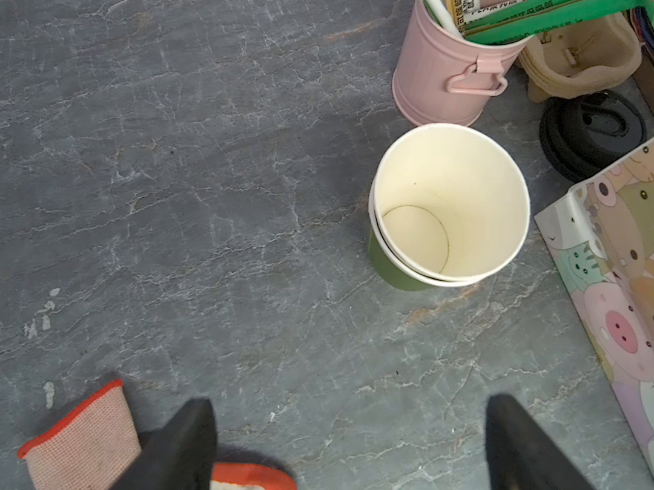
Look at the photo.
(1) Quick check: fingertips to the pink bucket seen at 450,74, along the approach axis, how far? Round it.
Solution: Roughly 25 centimetres ahead of the tips.
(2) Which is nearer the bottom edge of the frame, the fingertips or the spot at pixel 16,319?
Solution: The fingertips are closer to the bottom edge than the spot at pixel 16,319.
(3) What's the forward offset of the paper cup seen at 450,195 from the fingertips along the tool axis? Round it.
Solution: 20 centimetres along the approach axis.
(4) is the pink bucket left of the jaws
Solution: Nope.
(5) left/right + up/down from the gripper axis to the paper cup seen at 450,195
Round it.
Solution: Go 8 centimetres to the right and 5 centimetres down.
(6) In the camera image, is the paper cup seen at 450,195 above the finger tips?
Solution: Yep.
